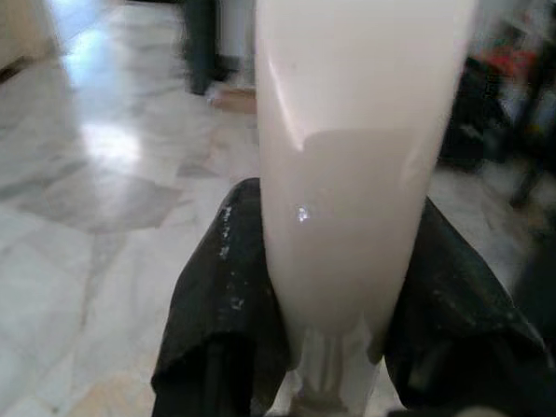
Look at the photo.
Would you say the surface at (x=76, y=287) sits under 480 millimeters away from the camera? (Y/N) N
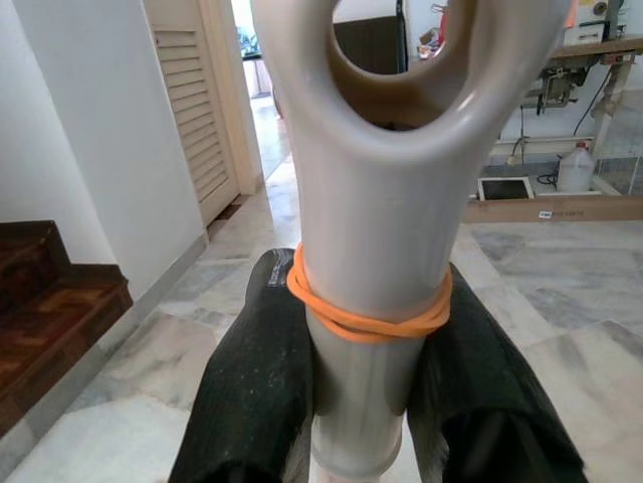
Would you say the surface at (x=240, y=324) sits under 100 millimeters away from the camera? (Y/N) Y
